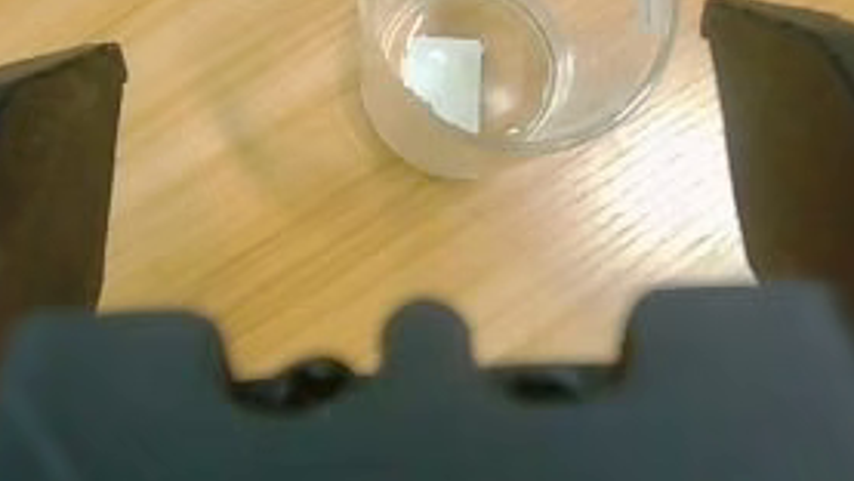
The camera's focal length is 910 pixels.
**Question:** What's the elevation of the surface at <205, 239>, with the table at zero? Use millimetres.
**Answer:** ~0 mm

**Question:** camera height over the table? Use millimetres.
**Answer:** ~270 mm

